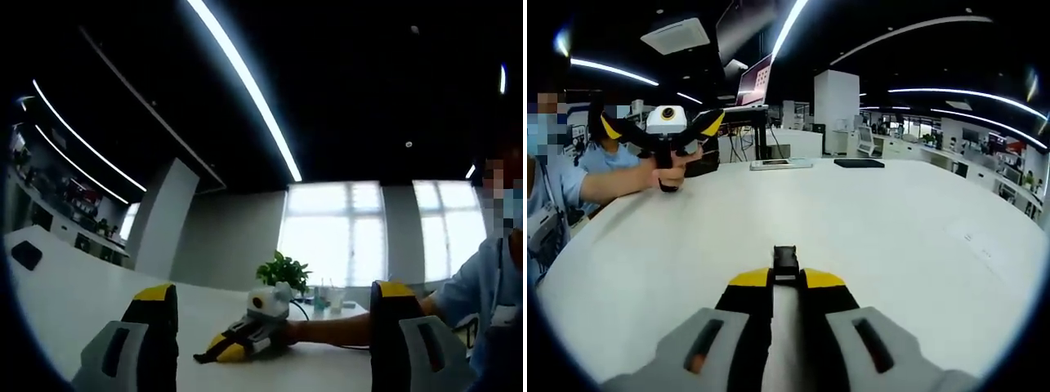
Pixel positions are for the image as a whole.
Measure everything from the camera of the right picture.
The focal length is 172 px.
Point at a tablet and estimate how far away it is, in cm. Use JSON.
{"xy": [780, 164], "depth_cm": 43.4}
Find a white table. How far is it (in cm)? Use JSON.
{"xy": [896, 245], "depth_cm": 14.5}
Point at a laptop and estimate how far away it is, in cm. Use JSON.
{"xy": [756, 81], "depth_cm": 63.8}
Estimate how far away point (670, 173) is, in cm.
25.2
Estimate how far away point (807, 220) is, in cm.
19.8
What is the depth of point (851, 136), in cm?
361.5
